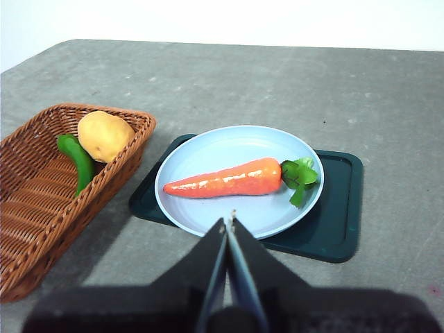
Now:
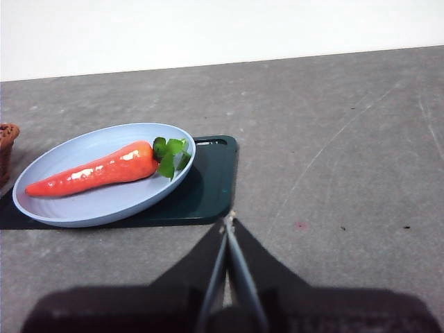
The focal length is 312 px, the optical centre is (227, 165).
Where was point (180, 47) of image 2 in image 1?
[299, 25]
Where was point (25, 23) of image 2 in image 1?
out of view
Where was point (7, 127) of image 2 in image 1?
[146, 118]
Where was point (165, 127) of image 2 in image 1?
[288, 138]
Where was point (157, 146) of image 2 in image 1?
[287, 167]
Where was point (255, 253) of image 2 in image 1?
on the gripper
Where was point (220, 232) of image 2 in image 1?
on the gripper
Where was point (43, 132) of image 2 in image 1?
[164, 111]
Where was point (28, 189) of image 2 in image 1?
[166, 187]
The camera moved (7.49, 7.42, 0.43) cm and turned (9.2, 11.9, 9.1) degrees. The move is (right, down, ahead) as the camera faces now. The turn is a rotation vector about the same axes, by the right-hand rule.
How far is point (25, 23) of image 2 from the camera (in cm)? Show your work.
Match in image 1: out of view, so can't triangulate
Depth ≈ 71.9 cm
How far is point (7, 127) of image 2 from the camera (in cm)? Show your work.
Match in image 1: (146, 118)
Lens distortion: small
Without the rotation = (146, 118) rotated by (-9.2, -11.9, -9.1) degrees = (70, 186)
Parallax in x = 70 - 7 = 63 px
Pixels from centre = 70 - 227 = -157 px
Depth = (focal length · move right - pixels from centre · move ahead) / parallax = (312 · 7.49 - (-157) · 0.43) / 63 = (2336.88 - (-67.51)) / 63 = 2404.39 / 63 = 38.2 cm
